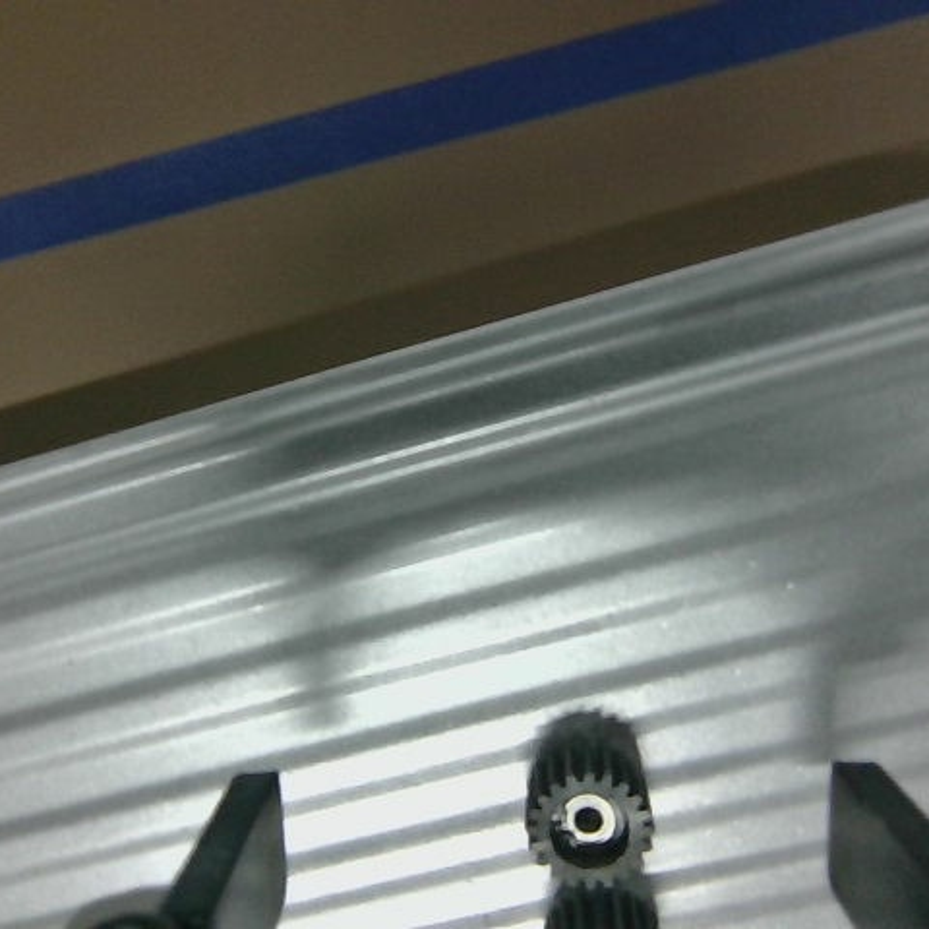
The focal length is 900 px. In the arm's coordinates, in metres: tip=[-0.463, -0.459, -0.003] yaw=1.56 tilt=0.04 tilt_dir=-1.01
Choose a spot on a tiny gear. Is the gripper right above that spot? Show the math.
Tiny gear: at (589, 813)
Spot straight below the gripper: (550, 788)
Error right in the picture ≈ 0.007 m
Error up in the picture ≈ -0.004 m
Picture right, in the arm's axes = (cos(yaw), sin(yaw)) = (cos(1.56), sin(1.56)) = (0.011, 1.000)
Picture up, in the arm's axes = (-sin(yaw), cos(yaw)) = (-1.000, 0.011)
Move = error right * picture right + error up * picture up = 0.007 * (0.011, 1.000) + (-0.004) * (-1.000, 0.011) = (0.004, 0.007) m
Target = tip + move = (-0.463, -0.459) + (0.004, 0.007) = (-0.459, -0.452) m
Length of the move = sqrt(0.004^2 + 0.007^2) = 0.008 m
Lined up (within 0.02 m)? 0.008 < 0.02, so yes
